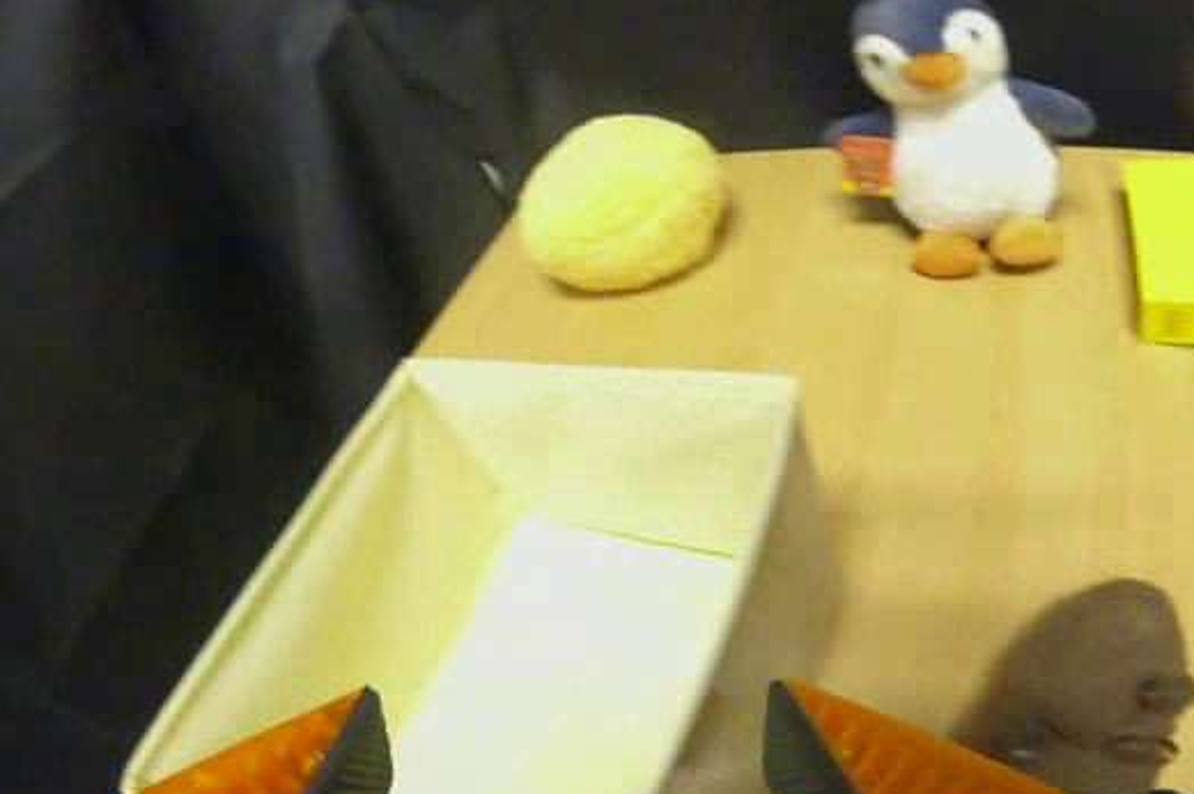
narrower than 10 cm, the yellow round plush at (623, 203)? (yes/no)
No
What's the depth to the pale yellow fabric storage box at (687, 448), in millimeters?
About 302 mm
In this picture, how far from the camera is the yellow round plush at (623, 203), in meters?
About 0.525 m
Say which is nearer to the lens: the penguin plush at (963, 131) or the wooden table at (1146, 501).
The wooden table
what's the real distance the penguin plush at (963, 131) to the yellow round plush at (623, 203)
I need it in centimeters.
About 24.6 cm
